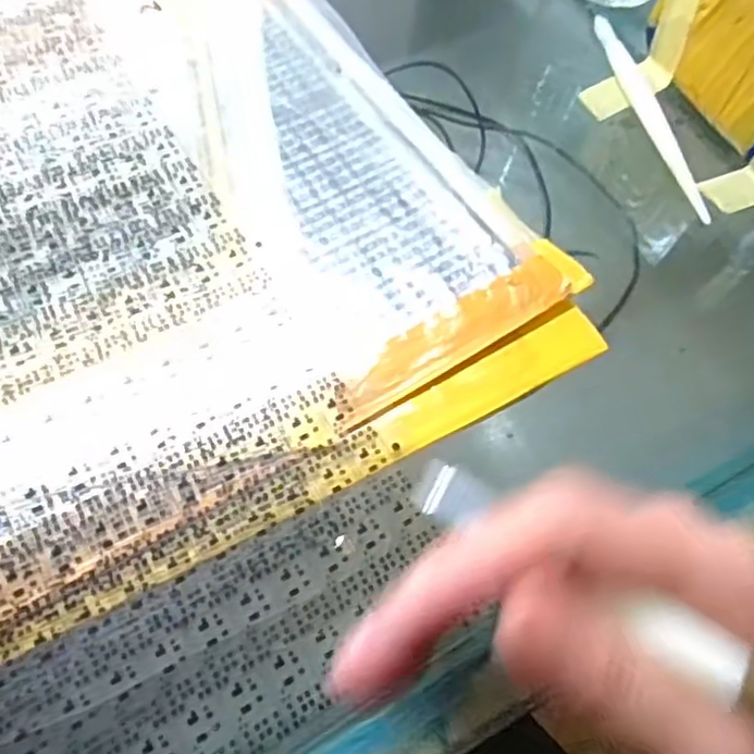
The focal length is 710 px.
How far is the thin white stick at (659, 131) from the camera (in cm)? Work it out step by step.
Endpoints: (593, 20), (711, 219)
True size ≈ 11.2 cm
Size in the image = sqrt((711 - 593)^2 + (219 - 20)^2) = 231 px
Distance from the camera = focal length * true size / size in the image = 710 * 11.2 / 231 = 34.4 cm
